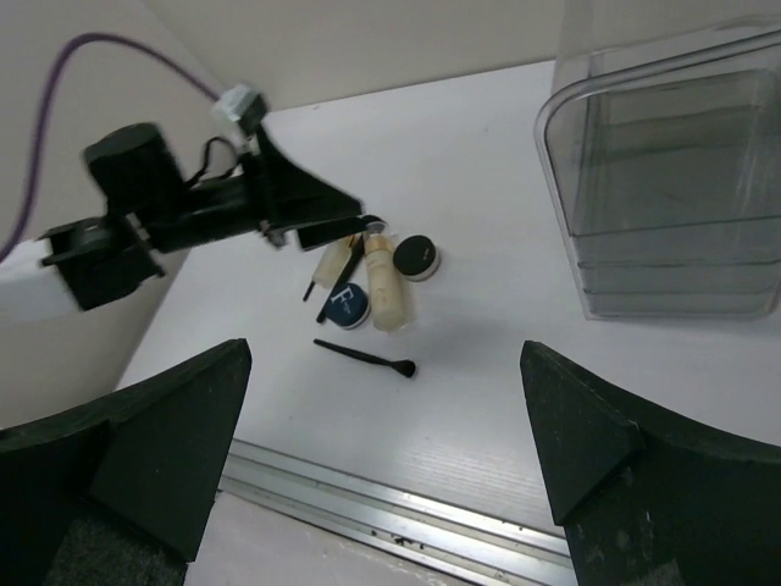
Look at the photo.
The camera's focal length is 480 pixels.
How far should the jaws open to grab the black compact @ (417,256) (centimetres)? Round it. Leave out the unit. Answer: 6
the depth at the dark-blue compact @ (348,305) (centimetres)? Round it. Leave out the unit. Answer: 67
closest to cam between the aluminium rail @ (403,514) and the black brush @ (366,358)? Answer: aluminium rail
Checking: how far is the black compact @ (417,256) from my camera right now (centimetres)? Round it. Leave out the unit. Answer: 66
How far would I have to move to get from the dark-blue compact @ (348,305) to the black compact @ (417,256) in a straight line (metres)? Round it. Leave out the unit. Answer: 0.12
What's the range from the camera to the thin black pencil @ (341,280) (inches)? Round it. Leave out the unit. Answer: 29
